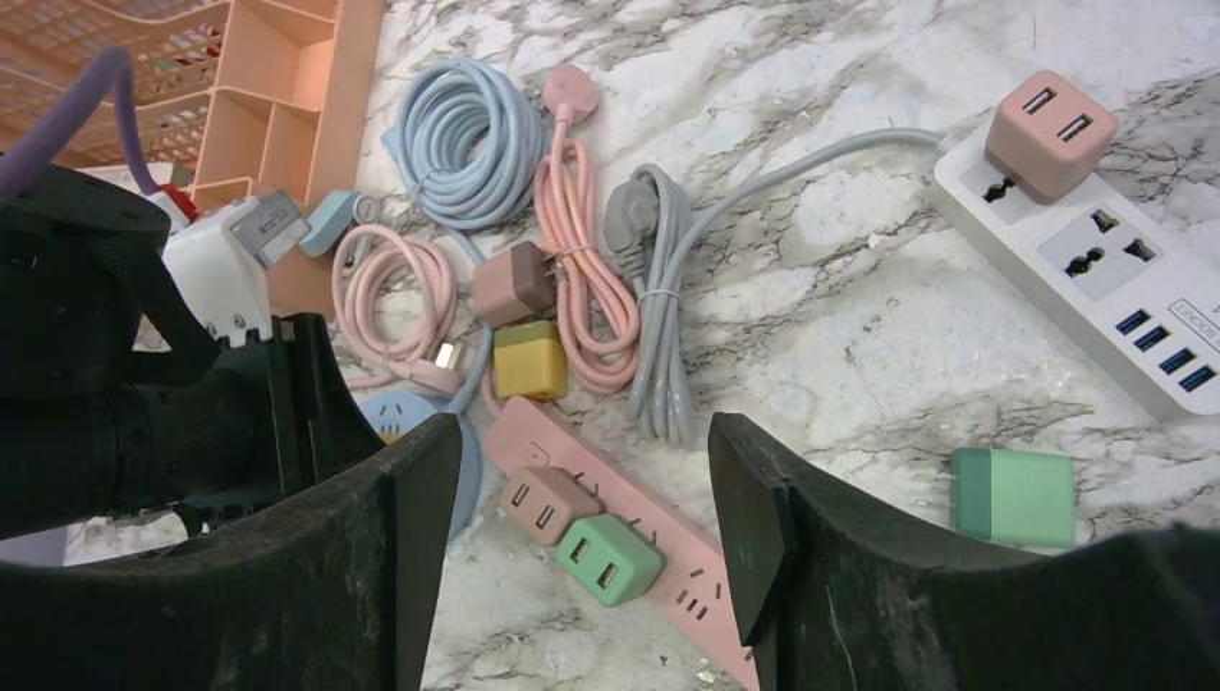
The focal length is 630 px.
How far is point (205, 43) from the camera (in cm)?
60.3
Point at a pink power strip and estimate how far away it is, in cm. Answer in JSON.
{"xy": [531, 438], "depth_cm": 37.1}
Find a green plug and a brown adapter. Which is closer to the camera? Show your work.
Green plug: at (612, 560), depth ~ 28.9 cm
Brown adapter: at (514, 287), depth ~ 37.8 cm
Comparison: 28.9 < 37.8
Closer to the camera: green plug
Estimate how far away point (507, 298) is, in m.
0.38
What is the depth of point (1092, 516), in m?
0.28
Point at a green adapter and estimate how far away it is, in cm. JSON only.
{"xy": [1014, 485], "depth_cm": 27.2}
